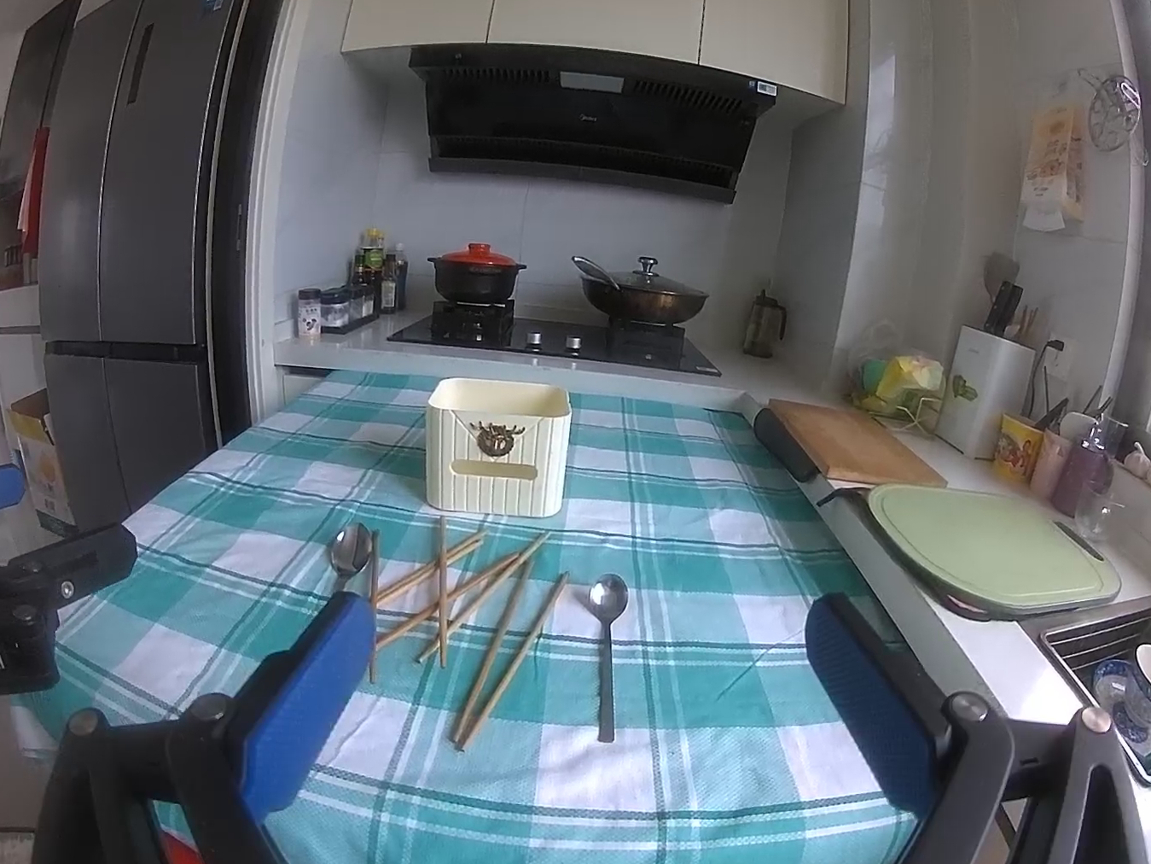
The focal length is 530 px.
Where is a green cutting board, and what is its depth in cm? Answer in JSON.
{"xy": [996, 551], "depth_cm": 47.4}
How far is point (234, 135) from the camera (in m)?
0.774
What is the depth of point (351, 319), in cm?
119.8
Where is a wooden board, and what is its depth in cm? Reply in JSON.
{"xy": [850, 447], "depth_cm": 73.3}
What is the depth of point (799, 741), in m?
0.328
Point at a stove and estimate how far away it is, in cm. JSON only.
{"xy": [456, 324], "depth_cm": 124.4}
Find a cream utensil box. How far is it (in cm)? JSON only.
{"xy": [494, 436], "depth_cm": 56.8}
